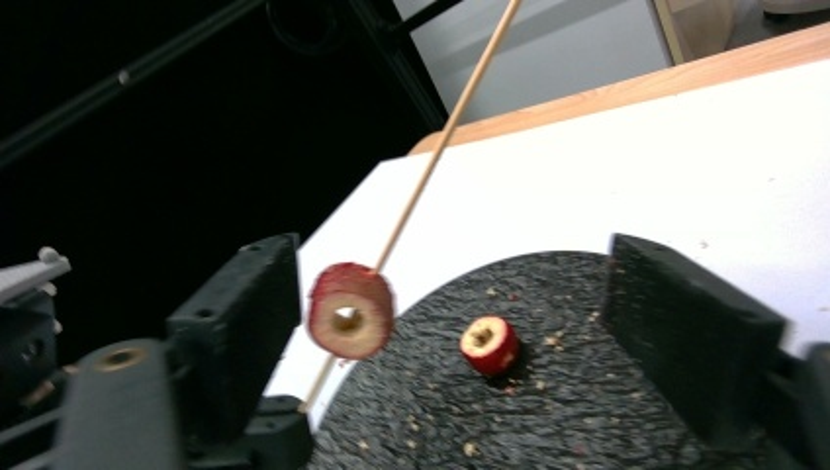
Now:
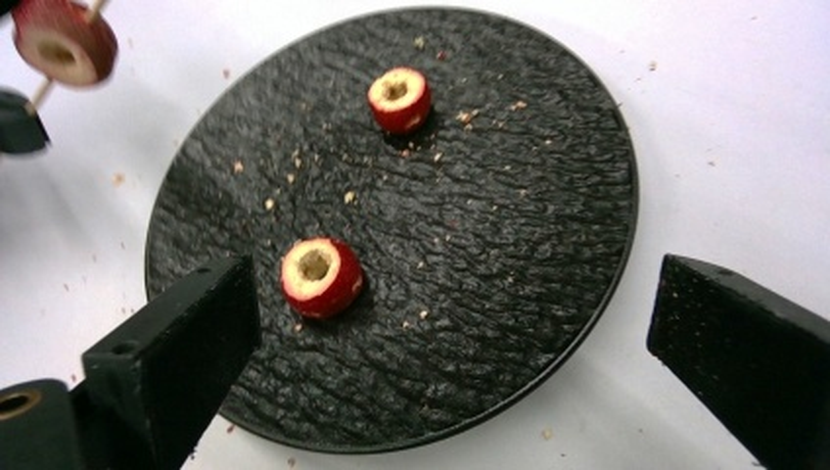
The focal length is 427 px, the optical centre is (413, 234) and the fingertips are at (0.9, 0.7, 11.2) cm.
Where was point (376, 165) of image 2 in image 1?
[486, 409]
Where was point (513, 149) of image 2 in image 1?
[609, 356]
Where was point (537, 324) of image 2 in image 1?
out of view
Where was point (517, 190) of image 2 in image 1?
[630, 395]
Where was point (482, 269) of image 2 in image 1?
out of view
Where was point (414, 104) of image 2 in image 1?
[502, 344]
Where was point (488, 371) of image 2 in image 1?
out of view
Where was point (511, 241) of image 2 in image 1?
[649, 453]
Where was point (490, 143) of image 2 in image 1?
[584, 358]
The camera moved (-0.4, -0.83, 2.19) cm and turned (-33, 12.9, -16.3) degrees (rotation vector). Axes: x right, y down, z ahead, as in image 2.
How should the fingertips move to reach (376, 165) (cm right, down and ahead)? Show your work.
In image 1: (486, 409)
Lens distortion: small, but the parallax is too slight for a reliable depth
Depth ≈ 19.9 cm
Right of the camera = (x − centre x) × depth / focal length = (376 − 413) × 19.9 / 427 = -1.7 cm
Down from the camera = (y − centre y) × depth / focal length = (165 − 234) × 19.9 / 427 = -3.2 cm
From the fingertips = (right, down, depth) − fingertips = (-1.7, -3.2, 19.9) − (0.9, 0.7, 11.2) = (-2.6, -3.9, 8.7) cm
Between the fingers? no
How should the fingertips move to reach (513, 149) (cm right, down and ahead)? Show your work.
In image 1: (609, 356)
Lens distortion: small
With the camera's turn undone = (609, 356) rotated by (33, -12.9, 16.3) degrees = (494, 139)
Disparity in x = 494 − 513 = -19 px
Pixels from centre = 494 − 413 = 81 px
Depth = (focal length × move right − pixels from centre × move ahead) / disparity = (427 × (-0.4) − 81 × 2.19) / (-19) = (-170.8 − 177.39) / (-19) = -348.19 / (-19) = 18.3 cm
Right of the camera = (x − centre x) × depth / focal length = (513 − 413) × 18.3 / 427 = 4.3 cm
Down from the camera = (y − centre y) × depth / focal length = (149 − 234) × 18.3 / 427 = -3.6 cm
From the fingertips = (right, down, depth) − fingertips = (4.3, -3.6, 18.3) − (0.9, 0.7, 11.2) = (3.4, -4.3, 7.1) cm
Between the fingers? no
